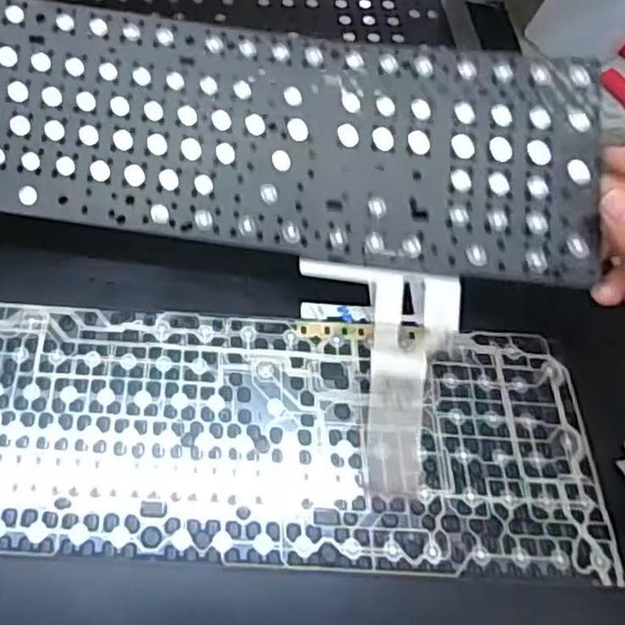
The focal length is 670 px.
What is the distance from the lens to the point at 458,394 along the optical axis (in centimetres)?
39.0

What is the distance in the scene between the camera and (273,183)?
35.7 centimetres

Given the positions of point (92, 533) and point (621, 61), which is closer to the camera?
point (92, 533)

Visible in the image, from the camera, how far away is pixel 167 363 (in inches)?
14.21

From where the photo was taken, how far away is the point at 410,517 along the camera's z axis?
0.360 metres

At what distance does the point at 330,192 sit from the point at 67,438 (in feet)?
0.607

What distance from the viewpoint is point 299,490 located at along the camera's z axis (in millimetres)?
351

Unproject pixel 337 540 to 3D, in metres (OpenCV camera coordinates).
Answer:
(0.008, 0.102, 0.348)

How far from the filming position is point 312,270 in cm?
36.0

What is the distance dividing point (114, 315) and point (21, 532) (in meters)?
0.112

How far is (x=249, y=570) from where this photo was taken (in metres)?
0.333

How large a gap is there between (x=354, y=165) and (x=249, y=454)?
6.26 inches

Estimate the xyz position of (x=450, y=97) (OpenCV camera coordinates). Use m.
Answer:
(0.075, -0.119, 0.365)

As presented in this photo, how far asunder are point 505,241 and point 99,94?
9.05 inches

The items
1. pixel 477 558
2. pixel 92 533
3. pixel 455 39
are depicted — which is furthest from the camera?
pixel 455 39

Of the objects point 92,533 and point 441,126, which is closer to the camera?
point 92,533

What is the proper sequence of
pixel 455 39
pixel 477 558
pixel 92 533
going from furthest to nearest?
pixel 455 39, pixel 477 558, pixel 92 533

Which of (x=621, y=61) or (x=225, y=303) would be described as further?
(x=621, y=61)

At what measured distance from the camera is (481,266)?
363mm

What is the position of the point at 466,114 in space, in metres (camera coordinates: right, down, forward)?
(0.083, -0.110, 0.365)

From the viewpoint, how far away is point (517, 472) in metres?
0.381

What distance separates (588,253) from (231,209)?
0.181 meters

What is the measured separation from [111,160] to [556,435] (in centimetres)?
27.6
